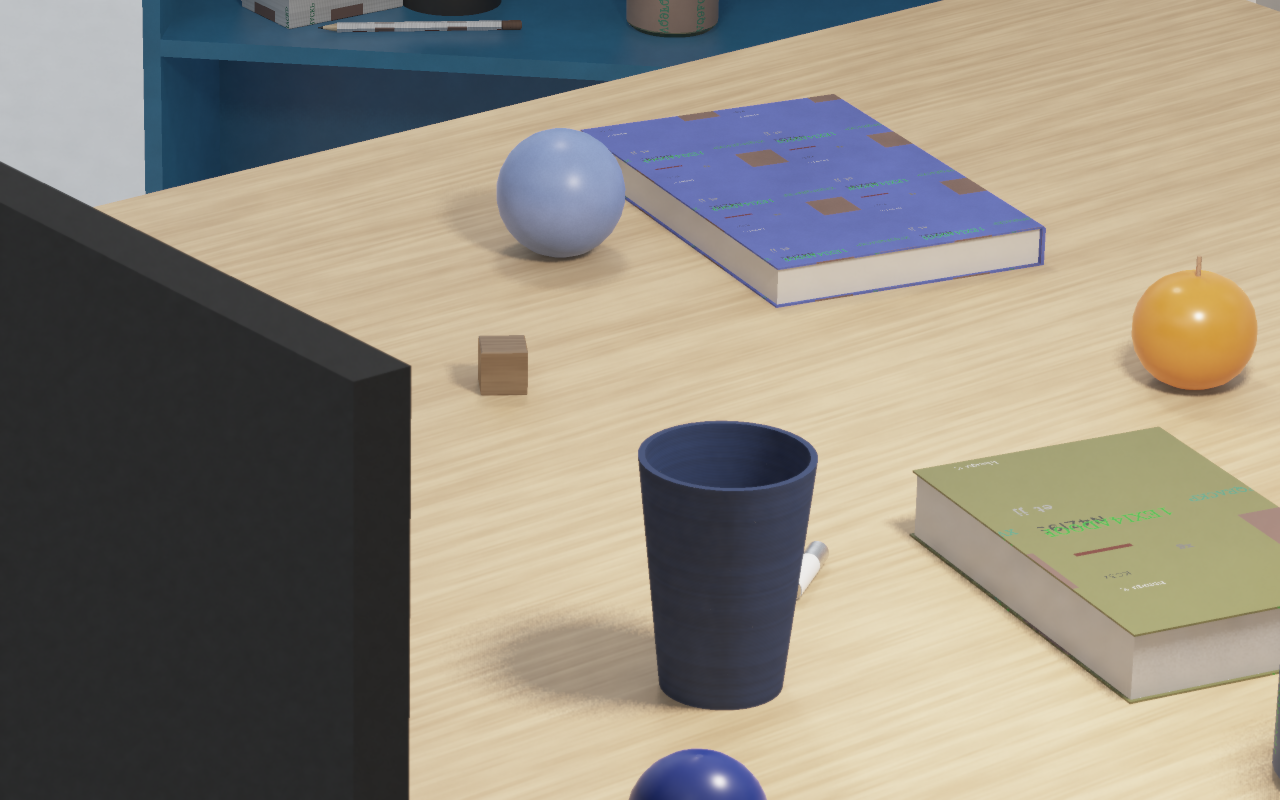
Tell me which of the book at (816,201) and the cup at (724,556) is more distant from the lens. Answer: My answer is the book.
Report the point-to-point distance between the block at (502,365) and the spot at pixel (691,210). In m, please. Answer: 0.23 m or so.
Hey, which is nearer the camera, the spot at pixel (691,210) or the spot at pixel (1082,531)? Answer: The spot at pixel (1082,531) is closest.
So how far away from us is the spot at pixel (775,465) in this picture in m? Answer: Close to 2.13 m.
